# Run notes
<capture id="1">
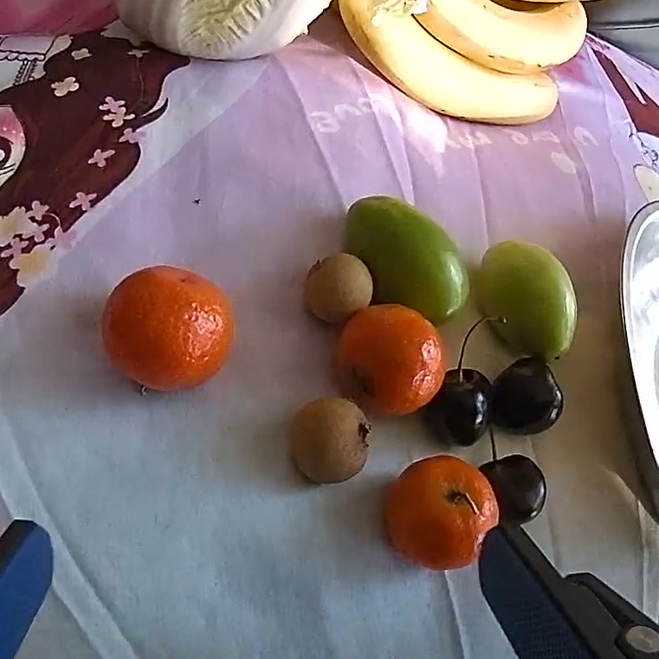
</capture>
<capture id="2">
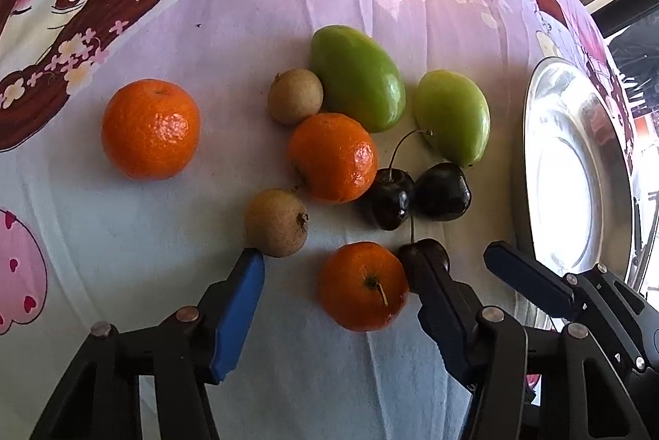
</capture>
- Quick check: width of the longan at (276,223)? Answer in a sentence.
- The longan at (276,223) has a width of 2.4 cm.
